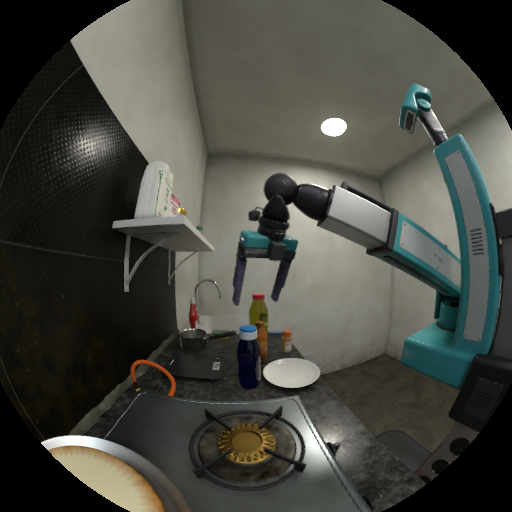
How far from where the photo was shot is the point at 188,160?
1069 mm

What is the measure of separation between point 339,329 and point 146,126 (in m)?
2.301

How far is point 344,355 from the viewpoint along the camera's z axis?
5.456ft

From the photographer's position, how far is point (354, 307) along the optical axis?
5.671 ft

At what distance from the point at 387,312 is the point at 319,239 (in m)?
1.470

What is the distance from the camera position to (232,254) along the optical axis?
163.6cm

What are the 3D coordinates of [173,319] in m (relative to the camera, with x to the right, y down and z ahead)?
(-0.471, 0.362, 0.858)

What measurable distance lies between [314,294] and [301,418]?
5.151 ft

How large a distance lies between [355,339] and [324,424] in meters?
1.912

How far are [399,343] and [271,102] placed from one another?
304.3 centimetres

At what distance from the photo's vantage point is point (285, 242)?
1.222ft

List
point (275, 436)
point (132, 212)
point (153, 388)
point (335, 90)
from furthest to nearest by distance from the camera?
1. point (335, 90)
2. point (132, 212)
3. point (153, 388)
4. point (275, 436)

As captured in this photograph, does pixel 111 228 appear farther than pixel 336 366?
No

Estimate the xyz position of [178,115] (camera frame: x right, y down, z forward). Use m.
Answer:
(-0.459, -0.833, 0.704)

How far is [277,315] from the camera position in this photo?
1.627m

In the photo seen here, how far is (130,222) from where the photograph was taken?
377 mm

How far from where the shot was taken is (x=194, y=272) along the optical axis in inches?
56.94

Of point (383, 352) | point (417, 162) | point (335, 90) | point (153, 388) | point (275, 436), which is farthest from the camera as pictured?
point (383, 352)

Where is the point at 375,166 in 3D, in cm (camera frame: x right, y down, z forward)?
(158.9, -119.0, 168.0)

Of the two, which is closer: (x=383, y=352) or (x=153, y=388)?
(x=153, y=388)

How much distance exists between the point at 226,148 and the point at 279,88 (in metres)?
0.923

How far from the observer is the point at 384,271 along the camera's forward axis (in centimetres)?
182.5

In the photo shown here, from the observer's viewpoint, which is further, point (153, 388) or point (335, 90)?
point (335, 90)
